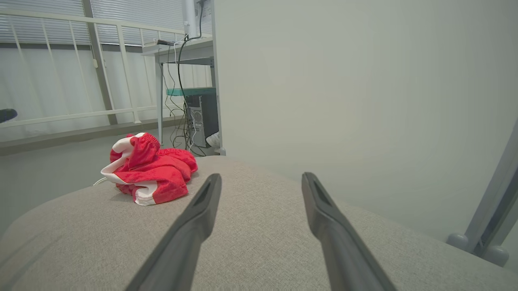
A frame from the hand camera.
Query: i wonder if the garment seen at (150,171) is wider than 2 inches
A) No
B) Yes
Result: B
